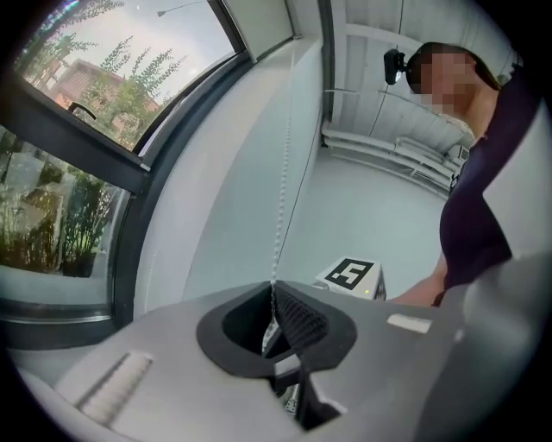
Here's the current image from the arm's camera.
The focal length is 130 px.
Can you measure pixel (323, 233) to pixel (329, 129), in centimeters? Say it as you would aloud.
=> one hundred forty-one centimetres
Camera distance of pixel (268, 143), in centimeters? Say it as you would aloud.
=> thirty-five centimetres
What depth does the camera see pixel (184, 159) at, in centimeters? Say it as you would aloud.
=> thirty-one centimetres
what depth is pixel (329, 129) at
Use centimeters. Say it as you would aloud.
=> one hundred forty-eight centimetres
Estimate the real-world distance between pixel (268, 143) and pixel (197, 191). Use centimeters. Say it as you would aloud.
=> twenty-four centimetres
